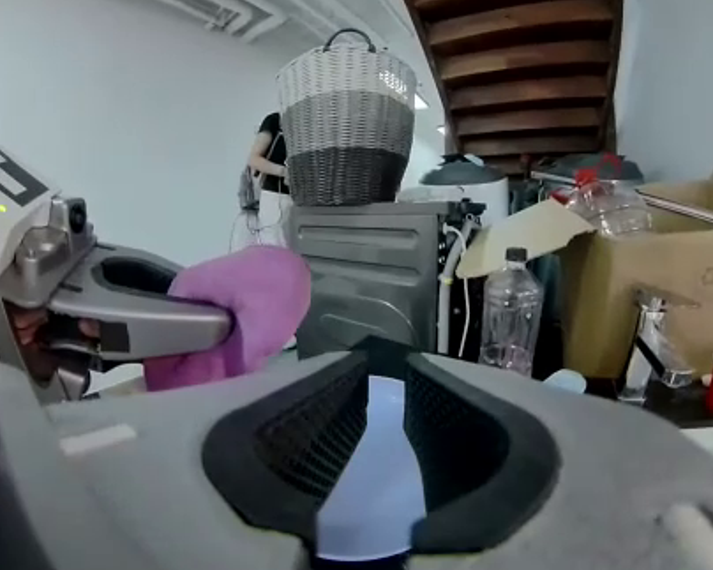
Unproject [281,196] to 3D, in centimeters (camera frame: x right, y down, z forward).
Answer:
(-41.1, -46.0, 136.5)

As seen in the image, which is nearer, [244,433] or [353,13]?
[244,433]

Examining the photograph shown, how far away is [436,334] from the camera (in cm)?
64.9

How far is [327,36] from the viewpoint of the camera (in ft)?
5.498

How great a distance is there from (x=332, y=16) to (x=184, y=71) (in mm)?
1176

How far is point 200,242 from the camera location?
5.947 feet

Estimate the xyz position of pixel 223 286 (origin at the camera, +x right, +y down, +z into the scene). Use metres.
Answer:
(-0.082, 0.003, 0.160)

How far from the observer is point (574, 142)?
1.460 metres

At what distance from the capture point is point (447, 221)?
23.35 inches

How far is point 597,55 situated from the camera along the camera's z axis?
2.702 feet

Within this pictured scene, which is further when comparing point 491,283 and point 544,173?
point 544,173

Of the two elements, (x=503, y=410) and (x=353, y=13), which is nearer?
(x=503, y=410)

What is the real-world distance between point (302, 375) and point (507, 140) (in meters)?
2.399

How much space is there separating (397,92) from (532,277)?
0.572 m

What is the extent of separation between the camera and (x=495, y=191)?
1.175 metres

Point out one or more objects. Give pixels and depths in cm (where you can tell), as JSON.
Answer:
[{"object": "cloth", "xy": [233, 306], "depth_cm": 16.3}, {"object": "plate", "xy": [362, 486]}]

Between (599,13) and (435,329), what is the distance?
183.7 centimetres

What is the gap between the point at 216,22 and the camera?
1243 mm
